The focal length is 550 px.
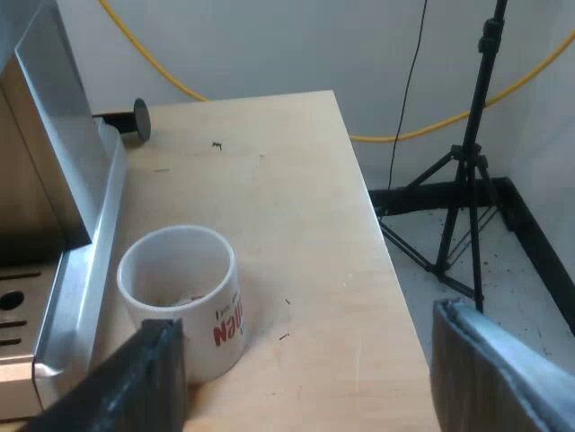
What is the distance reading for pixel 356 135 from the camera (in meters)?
1.406

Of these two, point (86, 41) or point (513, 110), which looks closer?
point (86, 41)

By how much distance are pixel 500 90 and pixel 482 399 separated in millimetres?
1427

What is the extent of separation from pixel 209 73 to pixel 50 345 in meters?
0.934

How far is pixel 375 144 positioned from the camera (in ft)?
4.814

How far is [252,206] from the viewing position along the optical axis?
583 mm

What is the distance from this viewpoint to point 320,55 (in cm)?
123.5

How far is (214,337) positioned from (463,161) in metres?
0.941

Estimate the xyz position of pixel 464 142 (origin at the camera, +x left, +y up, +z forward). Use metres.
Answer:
(-0.359, 0.177, 1.171)

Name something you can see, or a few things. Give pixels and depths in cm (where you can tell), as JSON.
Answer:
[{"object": "mug", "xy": [180, 298]}, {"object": "black tripod stand", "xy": [467, 179], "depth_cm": 127.0}, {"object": "table", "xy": [297, 207], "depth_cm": 58.0}]

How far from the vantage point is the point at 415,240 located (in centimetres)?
163.6

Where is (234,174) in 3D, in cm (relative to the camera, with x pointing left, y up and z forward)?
(7.0, 5.9, 62.4)

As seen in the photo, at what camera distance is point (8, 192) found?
0.422 metres

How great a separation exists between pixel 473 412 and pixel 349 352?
0.358 m

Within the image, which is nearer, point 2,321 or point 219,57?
point 2,321

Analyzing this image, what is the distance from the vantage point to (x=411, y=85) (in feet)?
4.368

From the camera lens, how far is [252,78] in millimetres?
1251

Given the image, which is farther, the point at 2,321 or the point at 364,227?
the point at 364,227
